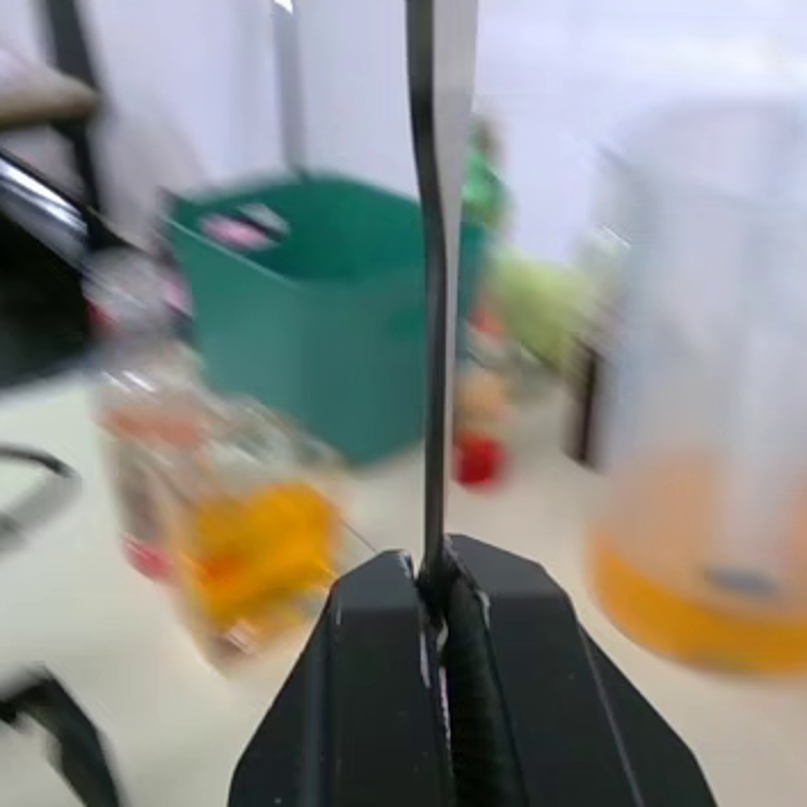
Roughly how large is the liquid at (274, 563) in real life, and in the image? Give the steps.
Real size ≈ 8.9 cm
Opposite edges: (182, 587), (337, 548)
Size in pixels = √((337 - 182)² + (587 - 548)²) = 160 px
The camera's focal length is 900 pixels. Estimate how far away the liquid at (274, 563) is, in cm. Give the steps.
Distance = focal length × real size / size in pixels = 900 × 8.9 / 160 = 50.1 cm
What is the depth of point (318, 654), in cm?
7.3
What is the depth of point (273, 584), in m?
0.496
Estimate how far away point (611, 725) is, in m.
0.066
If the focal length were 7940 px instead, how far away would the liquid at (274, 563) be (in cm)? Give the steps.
Distance = focal length × real size / size in pixels = 7940 × 8.9 / 160 = 441.7 cm
